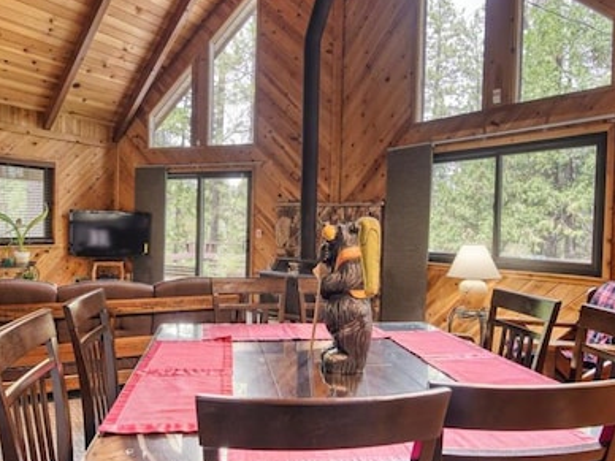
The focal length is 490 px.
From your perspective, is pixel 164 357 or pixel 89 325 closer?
pixel 164 357

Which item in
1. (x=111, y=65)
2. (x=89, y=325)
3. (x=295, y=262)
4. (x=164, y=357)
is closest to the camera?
(x=164, y=357)

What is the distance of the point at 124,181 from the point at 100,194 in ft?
1.35

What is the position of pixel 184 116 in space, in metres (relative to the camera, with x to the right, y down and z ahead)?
(-1.85, -1.70, 7.31)

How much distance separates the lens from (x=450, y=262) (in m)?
5.36

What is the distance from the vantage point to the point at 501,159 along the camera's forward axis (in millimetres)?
4972

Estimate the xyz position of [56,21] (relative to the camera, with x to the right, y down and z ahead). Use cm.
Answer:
(-300, -249, 575)

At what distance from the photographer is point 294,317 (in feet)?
13.4

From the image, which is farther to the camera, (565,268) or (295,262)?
(295,262)

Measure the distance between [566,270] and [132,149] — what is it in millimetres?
6095

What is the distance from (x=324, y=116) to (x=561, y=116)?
8.97ft

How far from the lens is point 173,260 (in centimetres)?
731

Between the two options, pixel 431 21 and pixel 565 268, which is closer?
pixel 565 268

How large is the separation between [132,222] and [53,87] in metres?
2.11

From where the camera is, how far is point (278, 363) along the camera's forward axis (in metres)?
1.75

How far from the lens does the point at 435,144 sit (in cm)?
543

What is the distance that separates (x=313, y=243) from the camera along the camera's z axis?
5461 mm

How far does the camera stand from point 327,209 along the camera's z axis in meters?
6.21

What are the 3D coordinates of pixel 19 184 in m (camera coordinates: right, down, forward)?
(-4.00, -0.64, 6.63)

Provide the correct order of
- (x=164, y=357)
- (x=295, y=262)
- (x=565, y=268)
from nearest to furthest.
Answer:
(x=164, y=357) → (x=565, y=268) → (x=295, y=262)

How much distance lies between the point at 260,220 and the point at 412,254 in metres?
2.18

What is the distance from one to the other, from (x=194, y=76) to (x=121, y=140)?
1586 millimetres

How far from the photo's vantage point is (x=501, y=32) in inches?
196
